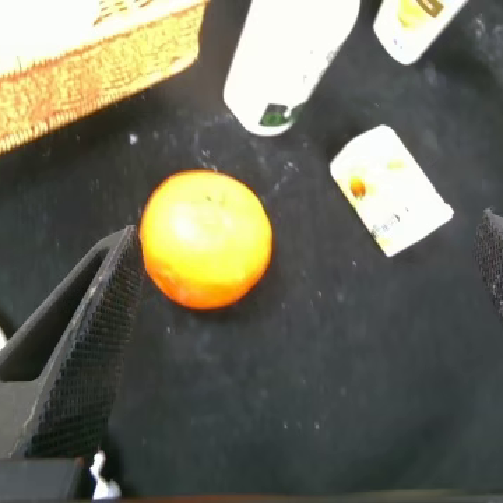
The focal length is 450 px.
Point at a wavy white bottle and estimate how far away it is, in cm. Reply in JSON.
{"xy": [298, 30], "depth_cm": 24.9}
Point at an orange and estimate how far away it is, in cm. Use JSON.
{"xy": [204, 218], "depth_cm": 22.2}
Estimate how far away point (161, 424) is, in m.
0.249
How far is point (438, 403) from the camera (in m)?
0.304
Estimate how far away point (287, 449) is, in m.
0.264
